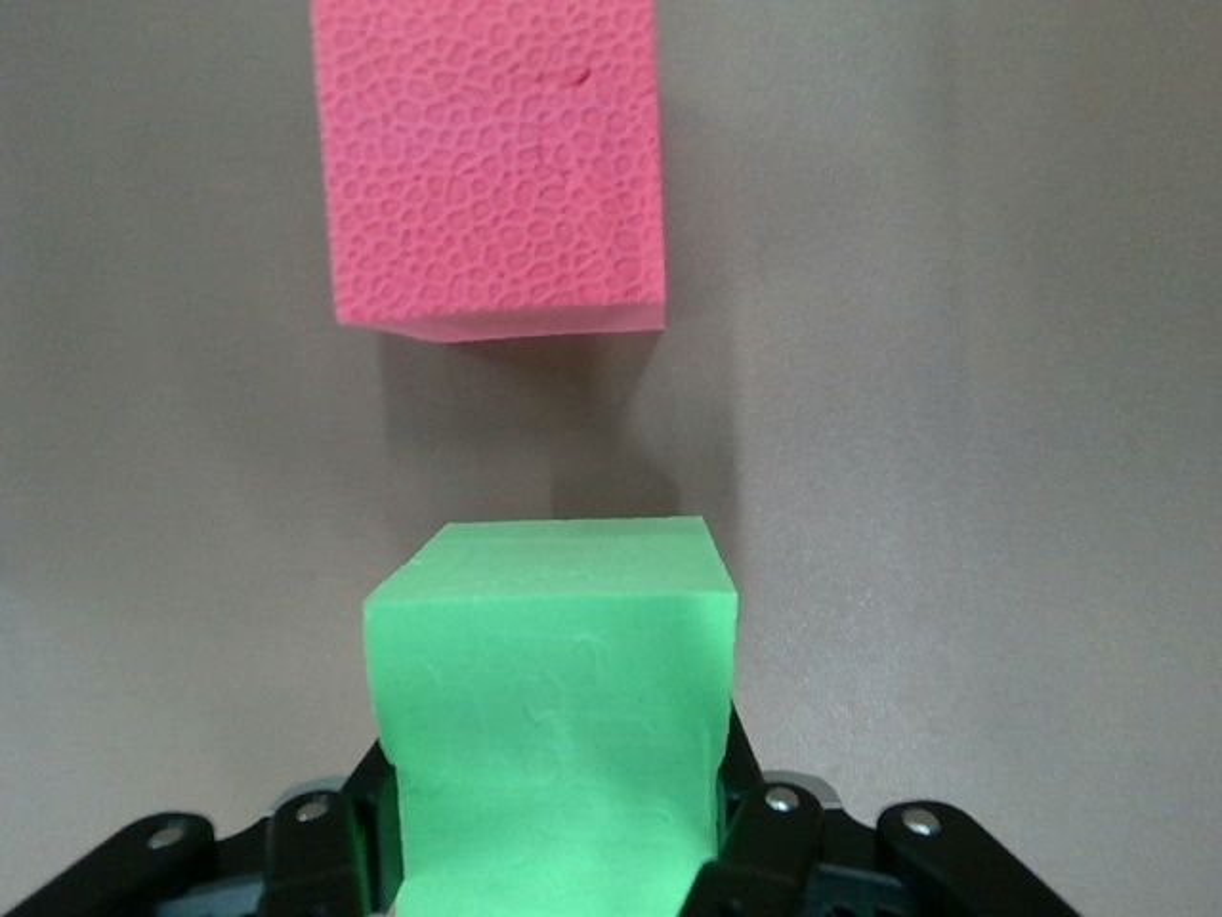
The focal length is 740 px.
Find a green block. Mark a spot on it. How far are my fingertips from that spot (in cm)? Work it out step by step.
Where the fingertips would meet: pixel (567, 730), depth ≈ 16.4 cm
Green block: pixel (554, 658), depth ≈ 11.7 cm
Forward = object depth - fingertip depth = 11.7 - 16.4 = -4.7 cm
Right of the fingertips ≈ 0.1 cm
Down from the fingertips ≈ -2.9 cm
Straight-line distance = sqrt(forward^2 + right^2 + down^2) = sqrt((-4.7)^2 + 0.1^2 + (-2.9)^2) = 5.5 cm
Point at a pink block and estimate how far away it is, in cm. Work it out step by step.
Pixel: (493, 161)
Opposite edges: (325, 173), (658, 159)
Span in pixels = sqrt((658 - 325)^2 + (173 - 159)^2) = 333 px
Real span ≈ 5.7 cm
Depth = focal length * real span / span in pixels = 740 * 5.7 / 333 = 12.7 cm
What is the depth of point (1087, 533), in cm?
18.9
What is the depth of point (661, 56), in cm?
18.3
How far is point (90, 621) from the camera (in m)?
0.210
